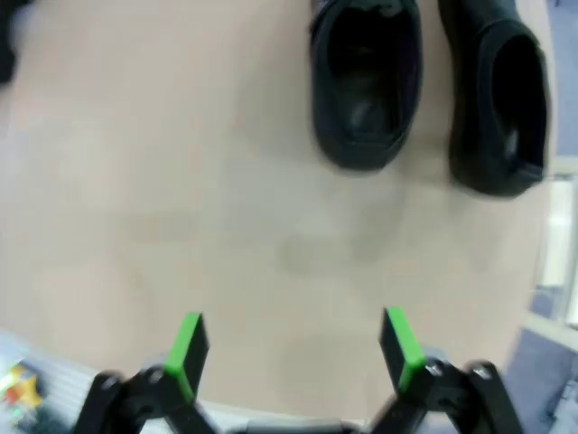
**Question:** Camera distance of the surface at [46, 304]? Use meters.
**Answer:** Close to 0.342m.

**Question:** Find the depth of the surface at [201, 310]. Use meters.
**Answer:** About 0.318m.

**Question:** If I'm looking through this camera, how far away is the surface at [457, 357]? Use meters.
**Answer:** Looks like 0.303m.

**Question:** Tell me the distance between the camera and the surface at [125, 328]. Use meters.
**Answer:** Roughly 0.332m.

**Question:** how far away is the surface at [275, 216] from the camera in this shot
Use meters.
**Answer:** About 0.296m from the camera.

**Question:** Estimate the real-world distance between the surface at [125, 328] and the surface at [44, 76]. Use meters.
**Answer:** Roughly 0.324m in a straight line.

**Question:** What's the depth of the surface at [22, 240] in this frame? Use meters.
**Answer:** It's about 0.331m away.

